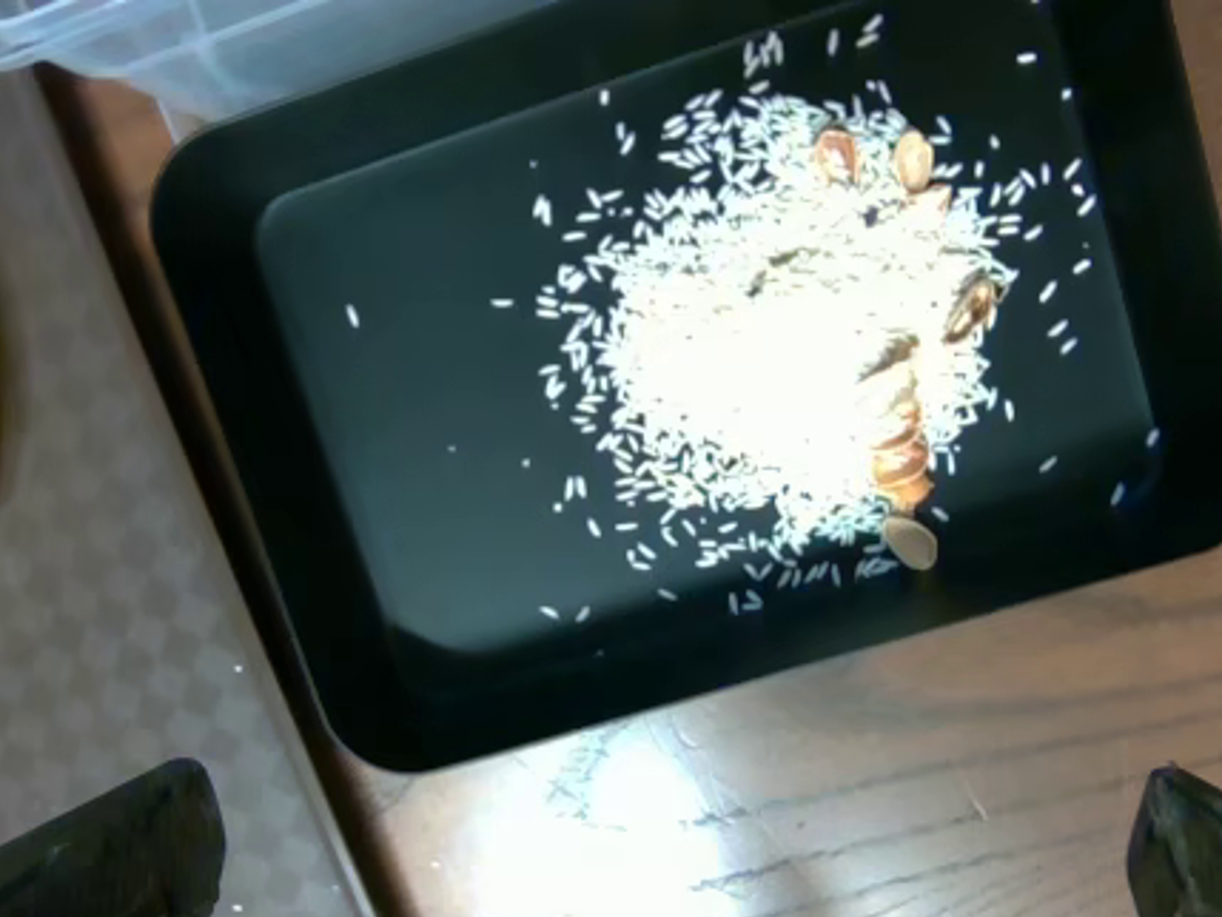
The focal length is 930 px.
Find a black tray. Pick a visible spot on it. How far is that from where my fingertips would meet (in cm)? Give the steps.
Where the fingertips would meet: pixel (661, 847), depth ≈ 9.5 cm
Black tray: pixel (340, 200), depth ≈ 28.3 cm
Forward = object depth - fingertip depth = 28.3 - 9.5 = 18.8 cm
Right of the fingertips ≈ -9.9 cm
Down from the fingertips ≈ -12.9 cm
Straight-line distance = √(forward² + right² + down²) = √(18.8² + (-9.9)² + (-12.9)²) = 24.9 cm
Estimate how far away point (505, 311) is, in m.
0.286
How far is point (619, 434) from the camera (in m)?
0.289
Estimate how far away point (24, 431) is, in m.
0.297
